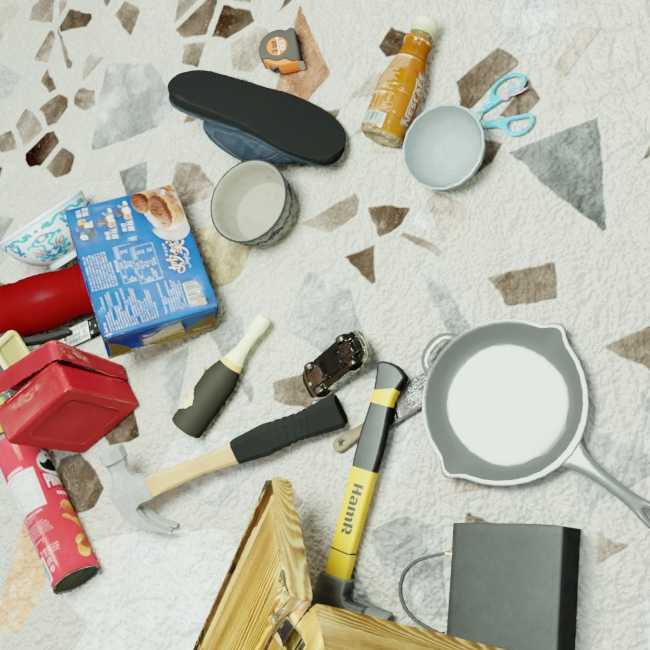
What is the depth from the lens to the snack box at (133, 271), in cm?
124.4
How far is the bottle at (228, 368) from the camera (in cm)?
121.1
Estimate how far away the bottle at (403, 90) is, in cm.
117.6
